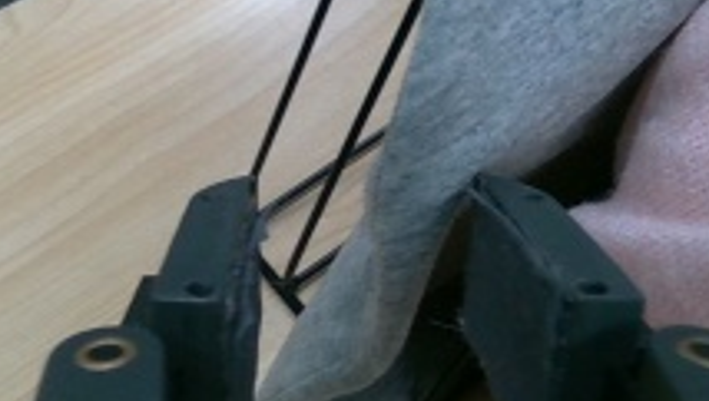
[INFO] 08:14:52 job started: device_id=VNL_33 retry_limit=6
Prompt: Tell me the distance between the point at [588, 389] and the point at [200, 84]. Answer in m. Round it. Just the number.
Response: 0.26

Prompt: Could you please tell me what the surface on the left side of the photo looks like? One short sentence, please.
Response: It is a light surface with a wood-grain look.

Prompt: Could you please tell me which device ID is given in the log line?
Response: The device ID is VNL_33.

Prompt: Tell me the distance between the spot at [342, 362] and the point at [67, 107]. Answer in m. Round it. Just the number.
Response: 0.20

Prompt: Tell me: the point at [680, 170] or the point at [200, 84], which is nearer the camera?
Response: point at [680, 170]

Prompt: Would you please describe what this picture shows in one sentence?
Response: Two dark gripper jaws are positioned around a piece of grey fabric, with thin black rods and a light wood-grain surface behind it and soft pink material on the right.

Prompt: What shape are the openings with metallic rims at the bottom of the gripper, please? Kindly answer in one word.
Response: Round

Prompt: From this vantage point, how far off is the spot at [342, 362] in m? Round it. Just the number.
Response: 0.15

